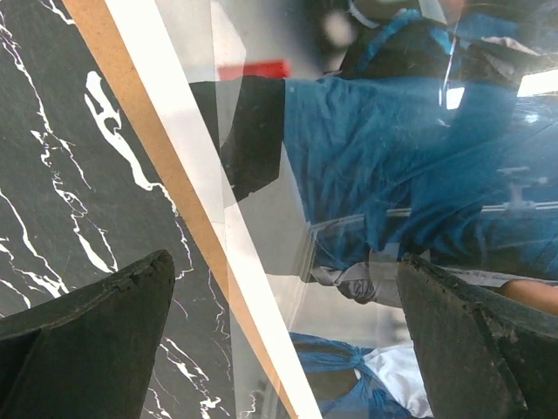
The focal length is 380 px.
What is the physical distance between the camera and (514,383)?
7.1 cm

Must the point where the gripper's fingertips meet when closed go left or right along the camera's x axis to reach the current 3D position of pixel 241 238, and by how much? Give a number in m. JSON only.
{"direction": "left", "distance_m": 0.018}

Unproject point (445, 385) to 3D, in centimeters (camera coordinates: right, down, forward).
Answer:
(4.7, 4.9, 10.3)

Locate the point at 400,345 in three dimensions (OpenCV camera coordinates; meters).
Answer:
(0.058, 0.064, 0.176)

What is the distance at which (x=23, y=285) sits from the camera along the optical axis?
24.8cm

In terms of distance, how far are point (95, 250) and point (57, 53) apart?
0.10 meters

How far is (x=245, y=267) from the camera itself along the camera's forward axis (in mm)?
175

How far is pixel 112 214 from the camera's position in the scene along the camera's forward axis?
0.610 feet

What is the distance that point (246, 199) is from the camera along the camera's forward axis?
0.15 metres

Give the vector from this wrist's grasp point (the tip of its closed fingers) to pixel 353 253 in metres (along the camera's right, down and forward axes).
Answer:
(0.028, -0.001, 0.004)

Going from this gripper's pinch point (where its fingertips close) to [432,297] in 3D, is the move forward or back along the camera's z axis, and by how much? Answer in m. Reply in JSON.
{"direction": "back", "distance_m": 0.037}

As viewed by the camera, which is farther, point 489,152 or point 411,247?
point 411,247

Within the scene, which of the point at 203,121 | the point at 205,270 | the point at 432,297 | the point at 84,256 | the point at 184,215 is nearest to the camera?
the point at 432,297

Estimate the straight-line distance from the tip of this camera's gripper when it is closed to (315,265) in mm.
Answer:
20

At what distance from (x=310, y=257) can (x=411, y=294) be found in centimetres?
4.6

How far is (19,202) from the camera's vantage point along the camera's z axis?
0.659ft

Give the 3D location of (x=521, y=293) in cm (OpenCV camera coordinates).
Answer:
(9.4, 3.3, 14.2)

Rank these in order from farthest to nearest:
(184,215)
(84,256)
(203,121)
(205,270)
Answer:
(84,256) → (205,270) → (184,215) → (203,121)

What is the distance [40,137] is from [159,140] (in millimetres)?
64

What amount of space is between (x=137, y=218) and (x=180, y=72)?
0.265ft

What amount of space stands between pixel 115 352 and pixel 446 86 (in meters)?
0.12

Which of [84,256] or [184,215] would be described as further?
[84,256]

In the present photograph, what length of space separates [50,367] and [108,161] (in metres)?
0.11

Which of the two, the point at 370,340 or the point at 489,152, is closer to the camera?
the point at 489,152

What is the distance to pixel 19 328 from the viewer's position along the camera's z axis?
0.07 meters

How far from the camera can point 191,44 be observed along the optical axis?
4.86 inches

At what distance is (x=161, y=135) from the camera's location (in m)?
0.15
